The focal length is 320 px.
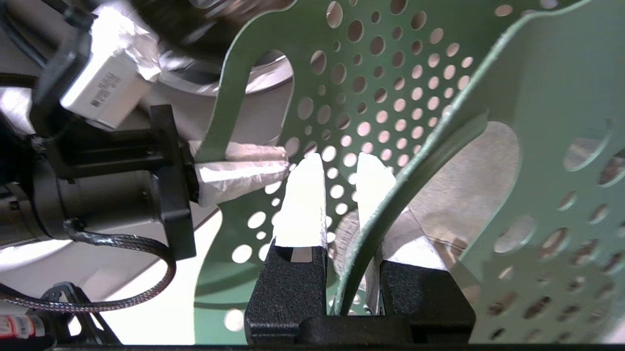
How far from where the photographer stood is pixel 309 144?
0.840ft

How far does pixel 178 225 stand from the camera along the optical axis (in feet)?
0.638

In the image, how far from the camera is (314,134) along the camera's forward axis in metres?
0.253
